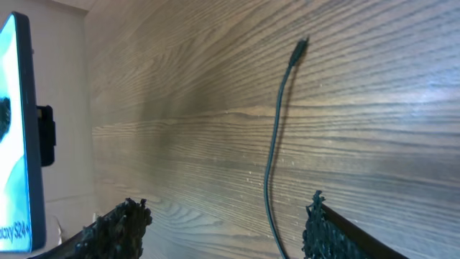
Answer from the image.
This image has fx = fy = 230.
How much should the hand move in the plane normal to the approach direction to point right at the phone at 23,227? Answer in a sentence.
The in-plane displacement from the gripper axis to the phone at 23,227 amounts to 0.120 m to the left and 0.038 m down.
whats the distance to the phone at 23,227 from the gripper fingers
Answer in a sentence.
The separation between the fingertips and the phone at 23,227 measures 0.128 m.
